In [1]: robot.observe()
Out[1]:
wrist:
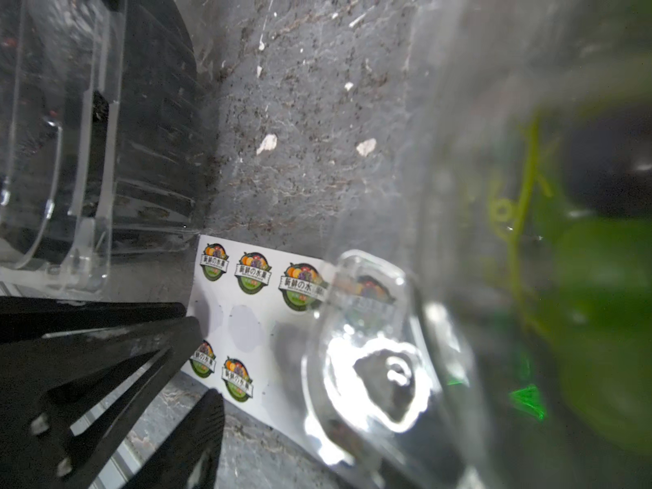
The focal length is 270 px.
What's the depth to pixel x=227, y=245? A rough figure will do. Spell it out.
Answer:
fourteen centimetres
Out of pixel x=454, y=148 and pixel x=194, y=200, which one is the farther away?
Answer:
pixel x=194, y=200
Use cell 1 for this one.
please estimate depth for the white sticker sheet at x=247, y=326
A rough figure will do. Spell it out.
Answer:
thirteen centimetres
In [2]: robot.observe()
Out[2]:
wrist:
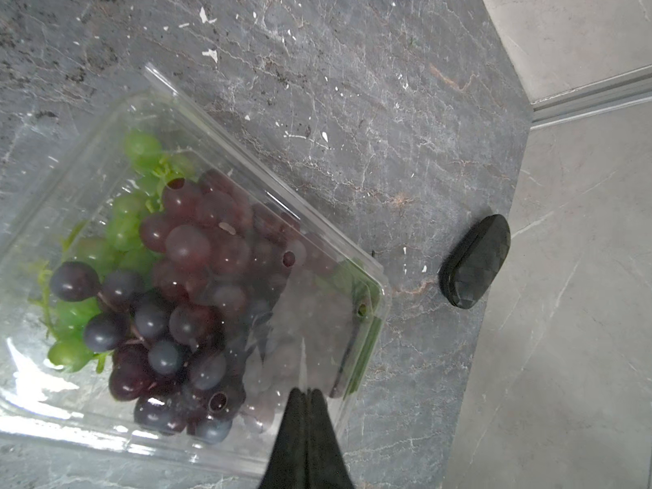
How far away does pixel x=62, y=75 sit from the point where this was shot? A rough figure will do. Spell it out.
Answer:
fifteen centimetres
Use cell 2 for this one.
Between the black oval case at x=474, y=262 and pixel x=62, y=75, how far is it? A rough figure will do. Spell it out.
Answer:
forty-four centimetres
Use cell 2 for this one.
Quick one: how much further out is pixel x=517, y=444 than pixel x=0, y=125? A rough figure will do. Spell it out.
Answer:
twenty-eight centimetres
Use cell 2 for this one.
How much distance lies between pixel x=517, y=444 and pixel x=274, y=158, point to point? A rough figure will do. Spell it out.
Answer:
fifty-one centimetres
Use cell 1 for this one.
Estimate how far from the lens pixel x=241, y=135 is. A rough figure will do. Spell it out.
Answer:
fourteen centimetres
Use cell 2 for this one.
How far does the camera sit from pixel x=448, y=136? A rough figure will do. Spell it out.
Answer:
thirty-eight centimetres
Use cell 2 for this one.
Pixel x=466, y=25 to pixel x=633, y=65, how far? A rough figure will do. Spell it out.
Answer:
thirty-one centimetres
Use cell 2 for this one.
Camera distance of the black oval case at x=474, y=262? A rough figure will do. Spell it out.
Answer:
thirty-eight centimetres
